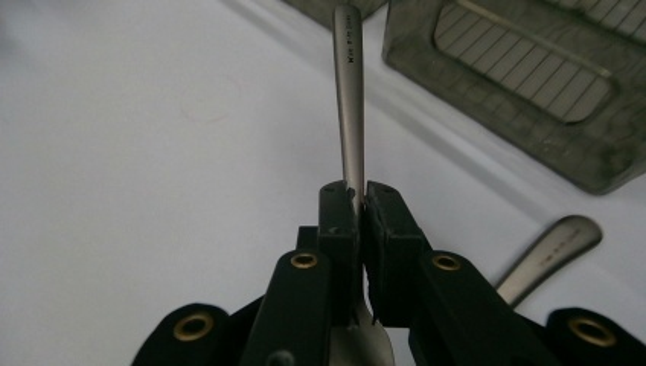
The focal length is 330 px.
Operator: distance the metal utensil near (349, 92) and point (96, 340)
A) 15.8 centimeters B) 9.6 centimeters
Robot: A
Operator: Who's farther from the camera here, the metal utensil near (349, 92) or point (232, 51)?
A) the metal utensil near (349, 92) B) point (232, 51)
Robot: B
Operator: Estimate the distance between the camera and point (35, 243).
A) 17.4 centimeters B) 12.3 centimeters
Robot: A
Operator: how far behind point (96, 340), depth-wise, is point (19, 31)?
A) 17.3 centimeters B) 10.2 centimeters
Robot: B
Operator: Which one is closer to the lens, point (572, 209) or point (148, 133), in this image?
A) point (148, 133) B) point (572, 209)
Robot: B
Operator: How much distance separates the camera from point (456, 128)?
A) 10.9 centimeters B) 19.1 centimeters
Robot: B
Operator: Estimate the distance that separates point (35, 243) and point (572, 209).
A) 60.5 centimeters B) 27.9 centimeters C) 12.8 centimeters
Robot: B
